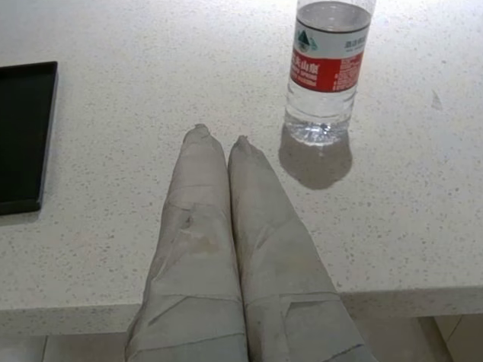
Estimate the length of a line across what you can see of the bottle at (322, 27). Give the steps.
Actual span ≈ 5.9 cm
Endpoints: (296, 23), (367, 34)
Span in the image = √((367 − 296)² + (34 − 23)²) = 72 px
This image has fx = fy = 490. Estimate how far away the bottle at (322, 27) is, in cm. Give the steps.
Distance = focal length × actual span ÷ span in the image = 490 × 5.9 ÷ 72 = 40.2 cm
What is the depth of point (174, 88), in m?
0.568
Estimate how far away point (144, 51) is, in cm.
63.4
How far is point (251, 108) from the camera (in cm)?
53.3
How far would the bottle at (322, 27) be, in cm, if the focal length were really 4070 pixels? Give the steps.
Distance = focal length × actual span ÷ span in the image = 4070 × 5.9 ÷ 72 = 333.5 cm
